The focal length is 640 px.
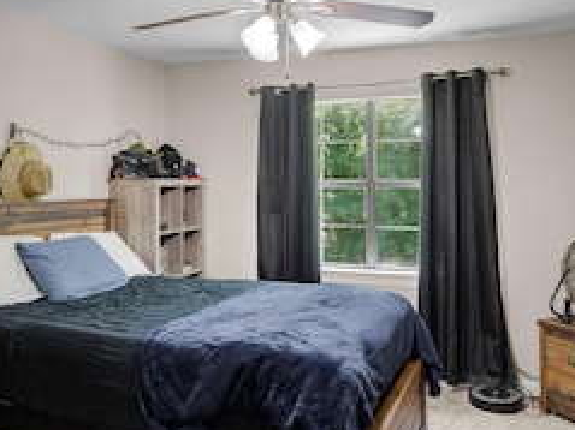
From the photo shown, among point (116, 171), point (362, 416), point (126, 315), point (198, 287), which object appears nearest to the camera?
point (362, 416)

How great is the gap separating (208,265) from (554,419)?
2642 mm

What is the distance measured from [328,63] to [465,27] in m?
1.07

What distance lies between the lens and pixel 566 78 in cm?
422

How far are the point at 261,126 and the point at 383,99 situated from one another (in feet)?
3.06

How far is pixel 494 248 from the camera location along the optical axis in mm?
4347

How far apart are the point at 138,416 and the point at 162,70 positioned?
10.9 feet

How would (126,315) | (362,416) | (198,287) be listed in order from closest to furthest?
(362,416), (126,315), (198,287)

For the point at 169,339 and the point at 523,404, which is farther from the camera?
the point at 523,404

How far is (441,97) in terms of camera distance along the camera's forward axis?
173 inches

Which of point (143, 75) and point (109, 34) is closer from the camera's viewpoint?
point (109, 34)

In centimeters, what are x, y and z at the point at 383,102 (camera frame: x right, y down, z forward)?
(70, -86, 476)

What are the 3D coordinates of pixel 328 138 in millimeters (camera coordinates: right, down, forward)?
(300, -614, 4943)

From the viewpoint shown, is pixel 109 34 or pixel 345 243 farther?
pixel 345 243

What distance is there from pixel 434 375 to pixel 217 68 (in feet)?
9.39

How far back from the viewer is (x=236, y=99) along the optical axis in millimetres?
4947

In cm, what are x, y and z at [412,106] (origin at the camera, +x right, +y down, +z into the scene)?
(90, -81, 471)

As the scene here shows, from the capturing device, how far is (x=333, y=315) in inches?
115

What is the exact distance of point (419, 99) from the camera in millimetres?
4633

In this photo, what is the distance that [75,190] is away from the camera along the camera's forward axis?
4.10m

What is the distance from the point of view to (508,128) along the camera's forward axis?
4.36 metres

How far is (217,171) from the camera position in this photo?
5052 millimetres

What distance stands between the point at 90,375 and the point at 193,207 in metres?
2.60
